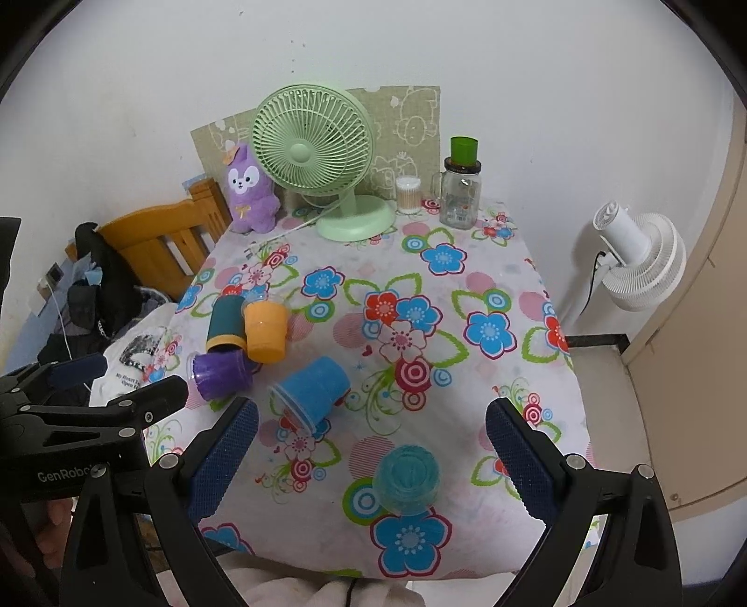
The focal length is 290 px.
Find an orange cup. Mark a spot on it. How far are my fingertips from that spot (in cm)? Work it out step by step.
Where the fingertips would meet: pixel (373, 398), depth ≈ 12.9 cm
Orange cup: pixel (265, 317), depth ≈ 37.9 cm
Ahead = object depth − fingertip depth = 37.9 − 12.9 = 25.0 cm
Right of the fingertips ≈ -14.7 cm
Down from the fingertips ≈ -3.9 cm
Straight-line distance = √(ahead² + right² + down²) = √(25.0² + (-14.7)² + (-3.9)²) = 29.3 cm
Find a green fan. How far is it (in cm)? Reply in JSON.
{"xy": [312, 133], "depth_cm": 35.9}
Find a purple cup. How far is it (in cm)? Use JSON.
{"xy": [219, 374], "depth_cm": 33.4}
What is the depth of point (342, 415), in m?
0.343
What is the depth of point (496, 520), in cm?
23.8
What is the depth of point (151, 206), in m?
0.663
